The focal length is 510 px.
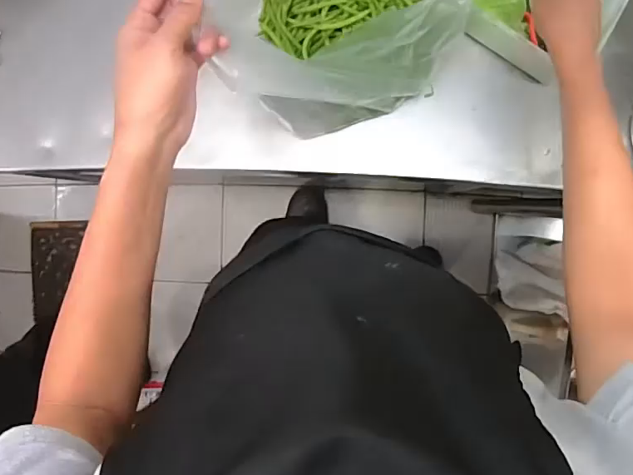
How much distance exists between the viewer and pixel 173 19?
346mm

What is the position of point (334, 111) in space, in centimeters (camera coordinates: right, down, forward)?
(2.1, -15.1, 60.1)

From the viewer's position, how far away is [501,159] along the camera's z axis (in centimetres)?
66.3

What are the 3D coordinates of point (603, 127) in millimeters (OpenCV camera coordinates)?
(256, -101, 401)

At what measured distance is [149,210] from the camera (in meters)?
0.37

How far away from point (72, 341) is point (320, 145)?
1.546 feet

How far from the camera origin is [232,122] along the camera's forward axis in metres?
0.71

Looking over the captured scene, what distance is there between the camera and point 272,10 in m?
0.60

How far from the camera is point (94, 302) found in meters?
0.36

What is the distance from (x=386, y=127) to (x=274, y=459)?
0.58m

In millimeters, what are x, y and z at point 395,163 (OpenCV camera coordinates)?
(110, -104, 708)

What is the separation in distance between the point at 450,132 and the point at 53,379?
22.26 inches

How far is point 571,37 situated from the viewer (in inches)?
16.57

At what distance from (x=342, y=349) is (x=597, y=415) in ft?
0.60

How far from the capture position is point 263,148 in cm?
74.5

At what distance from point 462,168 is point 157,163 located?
45.4 centimetres

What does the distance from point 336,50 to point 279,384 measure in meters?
0.36

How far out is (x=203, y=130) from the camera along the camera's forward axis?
0.70m
